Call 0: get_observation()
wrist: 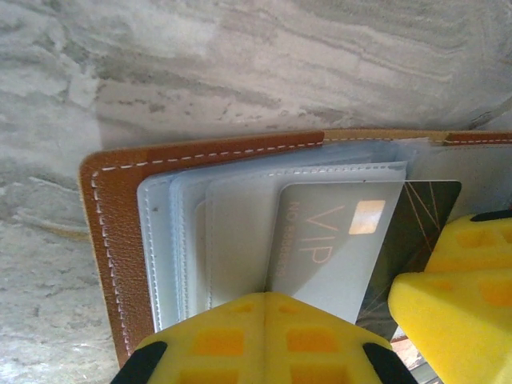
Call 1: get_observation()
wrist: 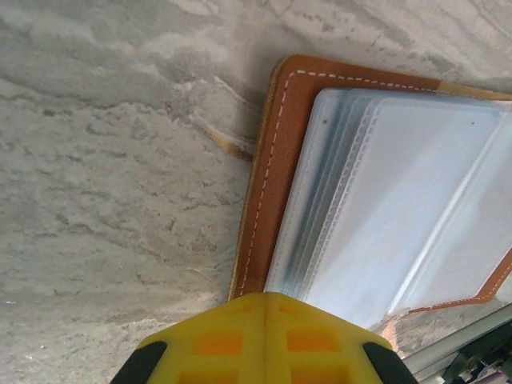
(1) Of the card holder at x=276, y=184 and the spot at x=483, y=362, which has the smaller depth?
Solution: That's the card holder at x=276, y=184.
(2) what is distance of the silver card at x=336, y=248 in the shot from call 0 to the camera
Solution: 88 mm from the camera.
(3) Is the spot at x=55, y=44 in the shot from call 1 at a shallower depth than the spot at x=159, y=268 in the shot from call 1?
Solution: yes
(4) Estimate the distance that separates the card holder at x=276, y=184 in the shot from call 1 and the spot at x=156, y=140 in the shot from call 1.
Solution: Roughly 30 mm in a straight line.
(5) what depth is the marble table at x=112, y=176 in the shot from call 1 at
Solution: Approximately 66 mm.
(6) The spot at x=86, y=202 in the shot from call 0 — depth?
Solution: Roughly 63 mm.
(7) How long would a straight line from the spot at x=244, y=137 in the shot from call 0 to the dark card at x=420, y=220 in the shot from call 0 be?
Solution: Around 59 mm, point to point.
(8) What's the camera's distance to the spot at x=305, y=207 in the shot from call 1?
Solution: That's 82 mm.
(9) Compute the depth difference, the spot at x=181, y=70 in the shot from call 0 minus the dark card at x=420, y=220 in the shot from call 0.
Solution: Close to -29 mm.
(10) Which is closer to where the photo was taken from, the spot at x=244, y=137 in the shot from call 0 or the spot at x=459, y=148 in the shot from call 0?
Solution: The spot at x=244, y=137 in the shot from call 0.
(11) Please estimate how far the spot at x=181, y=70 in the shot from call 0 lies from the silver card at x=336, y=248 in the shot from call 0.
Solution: It's about 60 mm.
